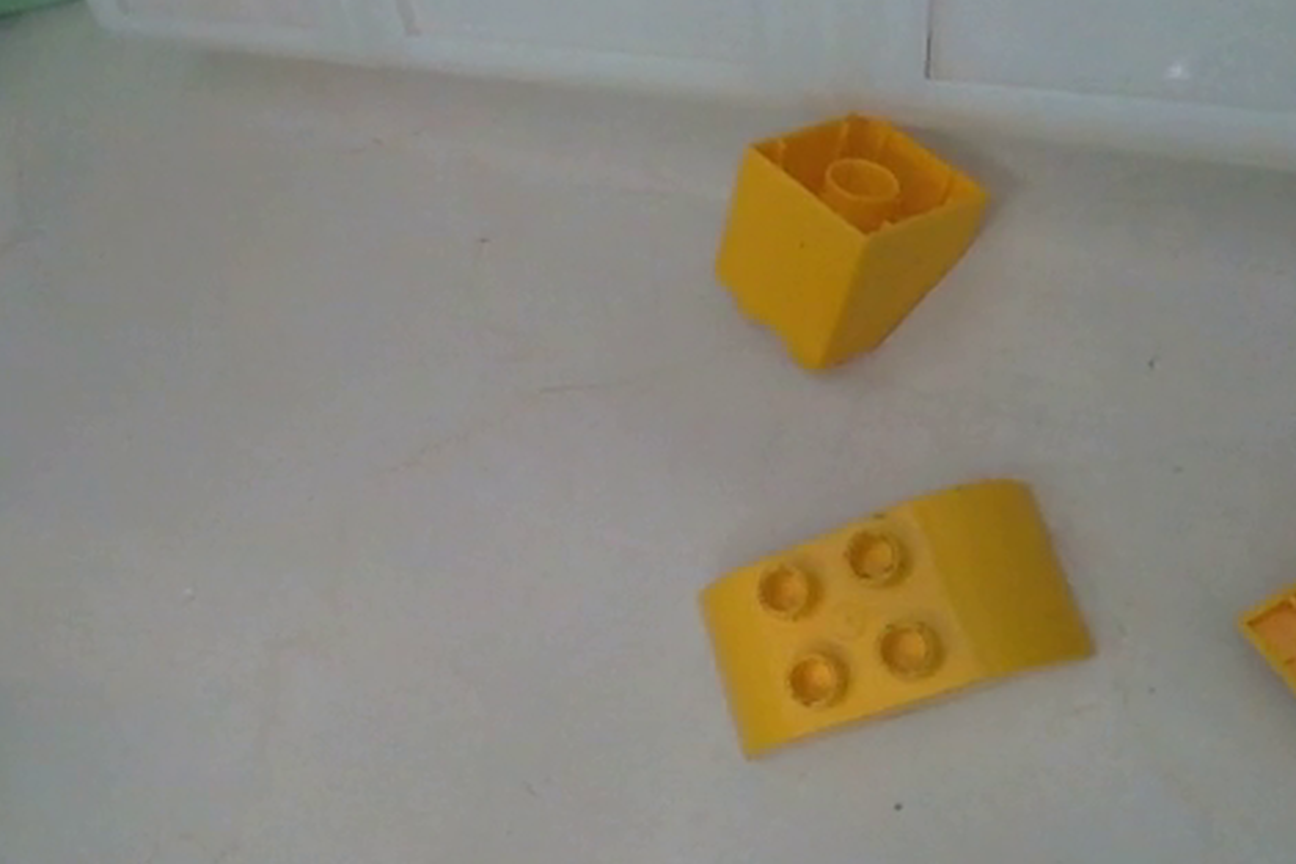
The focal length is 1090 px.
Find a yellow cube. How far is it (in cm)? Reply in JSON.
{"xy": [848, 216], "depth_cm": 18.9}
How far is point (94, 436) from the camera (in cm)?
34.8
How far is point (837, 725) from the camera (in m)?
0.182
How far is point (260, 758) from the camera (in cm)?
28.4
